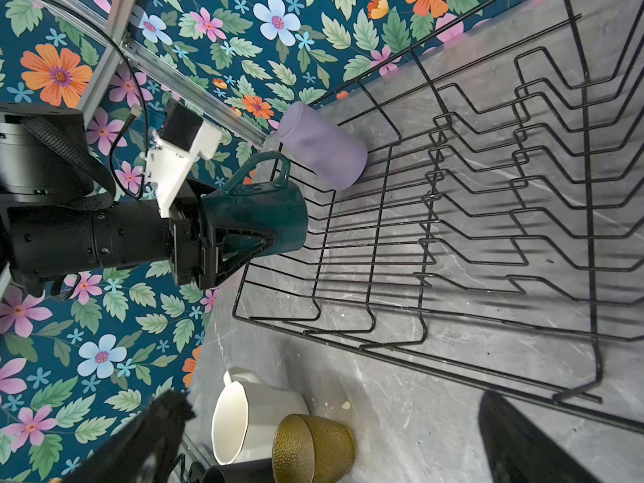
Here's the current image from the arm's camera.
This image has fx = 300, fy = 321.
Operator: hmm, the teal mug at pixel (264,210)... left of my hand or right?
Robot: Left.
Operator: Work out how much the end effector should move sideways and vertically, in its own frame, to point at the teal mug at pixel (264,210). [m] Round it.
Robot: It's 0.06 m to the left and 0.03 m down in the gripper's frame.
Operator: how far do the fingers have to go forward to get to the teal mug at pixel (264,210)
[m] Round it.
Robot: Still 0.24 m.
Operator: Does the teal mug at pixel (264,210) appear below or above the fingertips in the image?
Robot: In the image, the teal mug at pixel (264,210) is above the fingertips.
